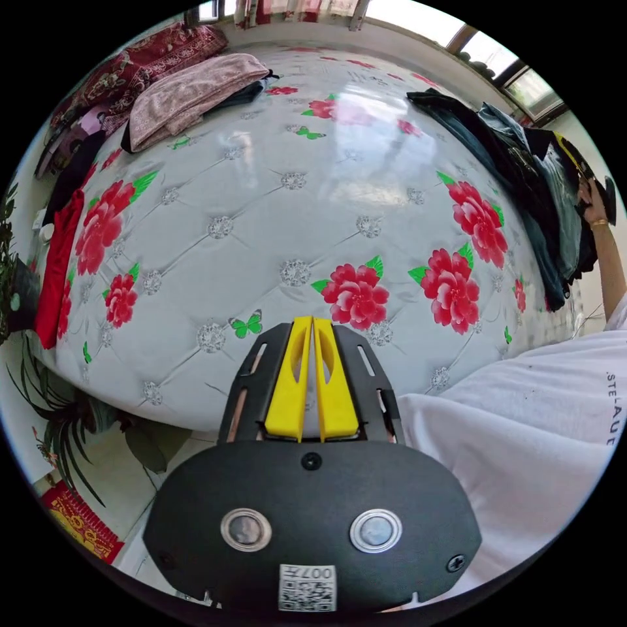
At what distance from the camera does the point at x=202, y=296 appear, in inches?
7.6in
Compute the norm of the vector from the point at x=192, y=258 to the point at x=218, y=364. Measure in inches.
5.3in
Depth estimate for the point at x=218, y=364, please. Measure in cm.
18.7cm
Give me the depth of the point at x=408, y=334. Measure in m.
0.220m
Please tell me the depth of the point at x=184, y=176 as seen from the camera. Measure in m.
0.195m
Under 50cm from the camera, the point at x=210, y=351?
Yes
